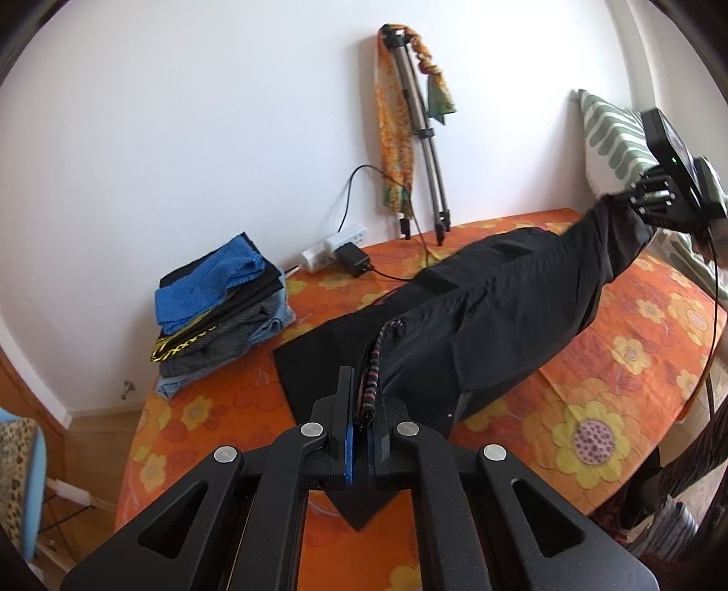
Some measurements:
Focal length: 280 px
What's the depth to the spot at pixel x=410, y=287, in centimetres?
45.1 centimetres.

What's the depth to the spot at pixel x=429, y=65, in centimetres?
37.8 centimetres.

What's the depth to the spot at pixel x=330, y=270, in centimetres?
58.4 centimetres.

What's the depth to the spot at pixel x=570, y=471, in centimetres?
16.3 centimetres.

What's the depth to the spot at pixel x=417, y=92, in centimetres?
42.4 centimetres.

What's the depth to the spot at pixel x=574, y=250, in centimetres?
16.7 centimetres.

